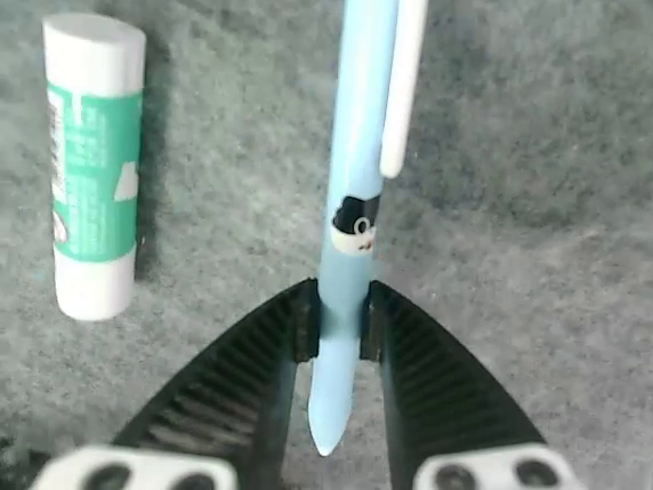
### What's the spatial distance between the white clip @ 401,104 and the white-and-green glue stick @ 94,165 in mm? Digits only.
82

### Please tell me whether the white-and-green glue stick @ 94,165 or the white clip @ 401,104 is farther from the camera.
white-and-green glue stick

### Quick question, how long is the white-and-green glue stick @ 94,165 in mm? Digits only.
88

